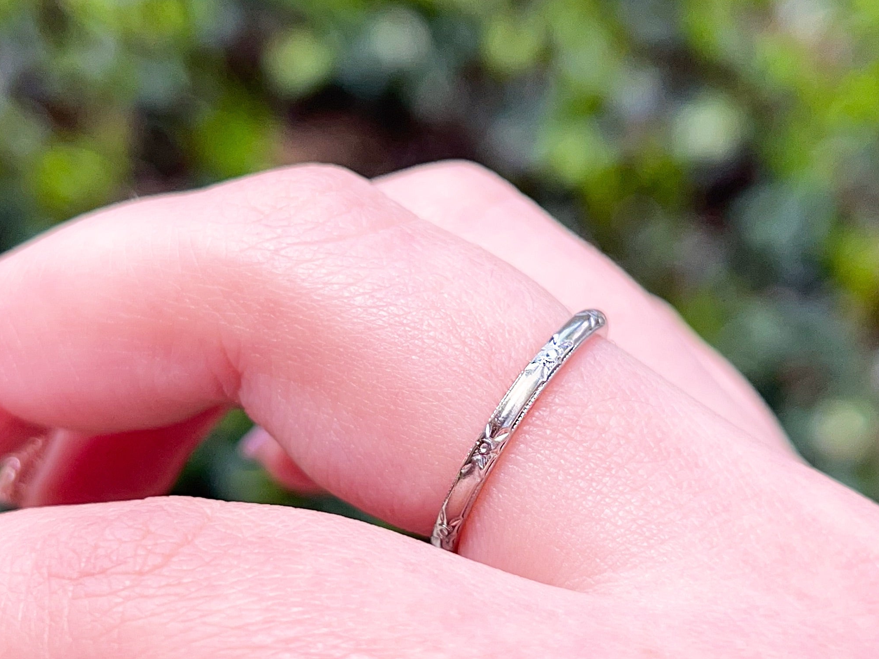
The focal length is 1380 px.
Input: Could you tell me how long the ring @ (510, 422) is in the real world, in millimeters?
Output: Looks like 18 mm.
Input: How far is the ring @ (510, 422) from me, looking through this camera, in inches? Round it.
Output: About 3 in from the camera.
